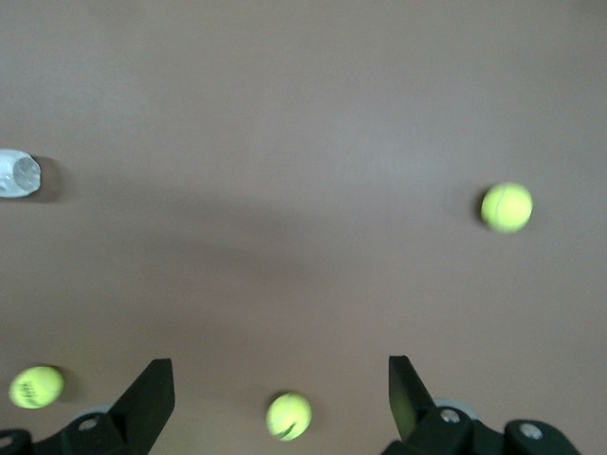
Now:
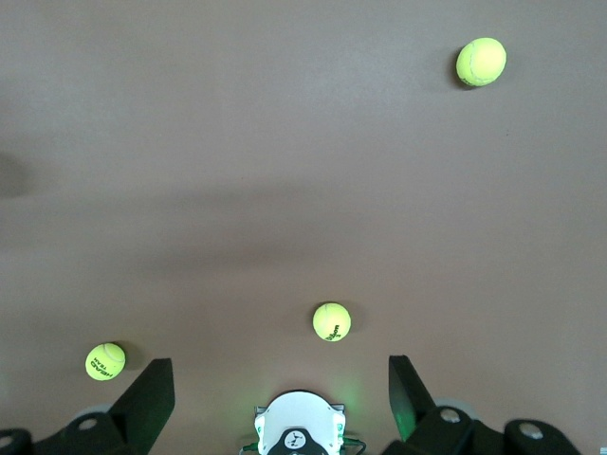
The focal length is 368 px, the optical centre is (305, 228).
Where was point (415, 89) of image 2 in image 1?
[437, 211]
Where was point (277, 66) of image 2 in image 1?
[312, 149]
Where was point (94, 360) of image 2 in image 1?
[24, 384]
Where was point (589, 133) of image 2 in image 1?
[592, 301]
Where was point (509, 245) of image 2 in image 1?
[490, 388]
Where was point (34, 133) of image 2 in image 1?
[56, 137]
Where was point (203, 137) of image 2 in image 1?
[219, 192]
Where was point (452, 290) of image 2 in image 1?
hidden
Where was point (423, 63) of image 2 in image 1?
[451, 189]
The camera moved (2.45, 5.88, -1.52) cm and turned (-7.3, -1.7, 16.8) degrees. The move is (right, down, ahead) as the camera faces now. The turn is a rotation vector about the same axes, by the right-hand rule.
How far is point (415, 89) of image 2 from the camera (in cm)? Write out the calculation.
Same point in image 1: (437, 211)
Lens distortion: small
Without the rotation = (437, 211) rotated by (7.3, 1.7, -16.8) degrees = (434, 123)
Shift in y = 123 - 89 = 34 px
Pixels from centre = 123 - 228 = -105 px
Depth = (focal length * move down - pixels from centre * move ahead) / shift = (368 * 5.88 - (-105) * (-1.52)) / 34 = (2163.84 - 159.6) / 34 = 2004.24 / 34 = 58.9 cm
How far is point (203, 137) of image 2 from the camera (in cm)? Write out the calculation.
Same point in image 1: (219, 192)
Lens distortion: small
Without the rotation = (219, 192) rotated by (7.3, 1.7, -16.8) degrees = (215, 170)
Shift in y = 170 - 137 = 33 px
Pixels from centre = 170 - 228 = -58 px
Depth = (focal length * move down - pixels from centre * move ahead) / shift = (368 * 5.88 - (-58) * (-1.52)) / 33 = (2163.84 - 88.16) / 33 = 2075.68 / 33 = 62.9 cm
